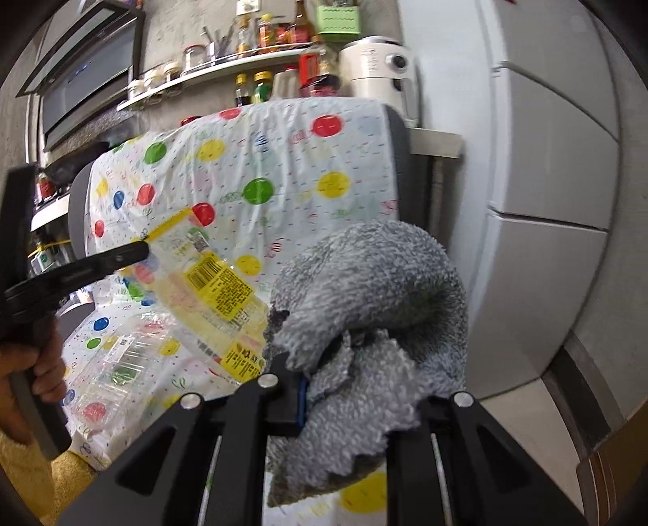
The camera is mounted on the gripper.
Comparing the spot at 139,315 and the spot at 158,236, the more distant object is the spot at 139,315.
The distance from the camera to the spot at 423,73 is 518 millimetres.
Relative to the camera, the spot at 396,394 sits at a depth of 65 millimetres.
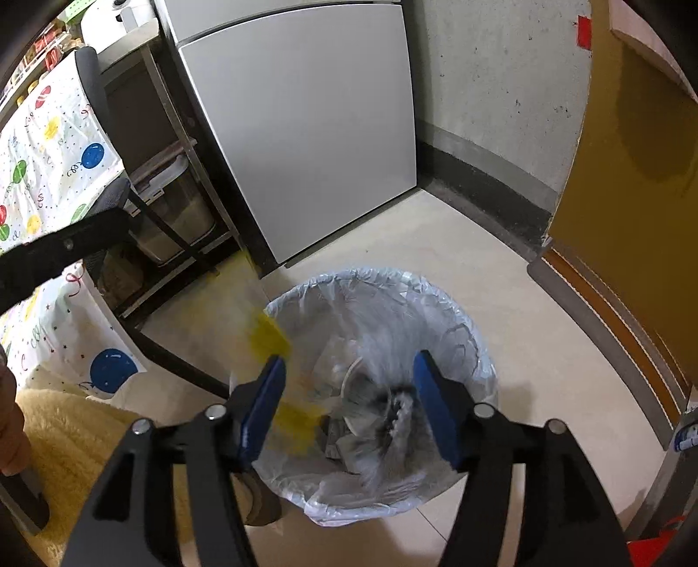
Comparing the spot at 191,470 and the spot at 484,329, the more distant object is the spot at 484,329.
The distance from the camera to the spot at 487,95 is 461 millimetres.
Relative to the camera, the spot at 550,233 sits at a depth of 515 millimetres.
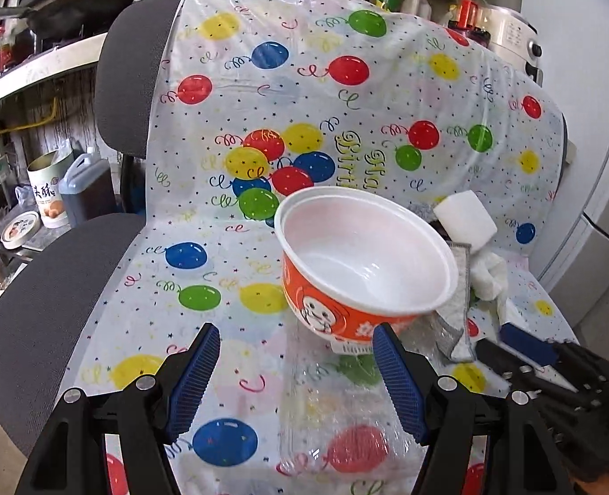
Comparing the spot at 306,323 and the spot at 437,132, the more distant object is the spot at 437,132.
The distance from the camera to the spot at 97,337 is 190 millimetres.
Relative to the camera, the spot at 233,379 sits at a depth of 193 millimetres.
